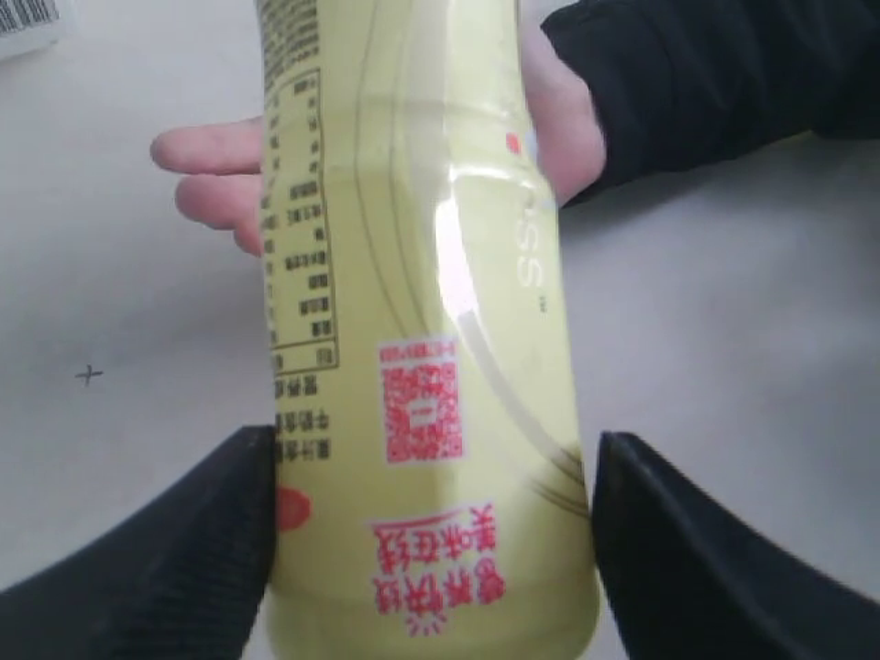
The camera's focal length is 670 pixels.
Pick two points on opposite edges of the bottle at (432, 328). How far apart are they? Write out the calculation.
True size ≈ 5.1 cm
Opposite edges: (269, 332), (566, 326)
Size in the image = √((566 - 269)² + (332 - 326)²) = 297 px
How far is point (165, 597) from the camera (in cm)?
7.2
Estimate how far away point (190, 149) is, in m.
0.246
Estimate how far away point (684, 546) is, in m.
0.084
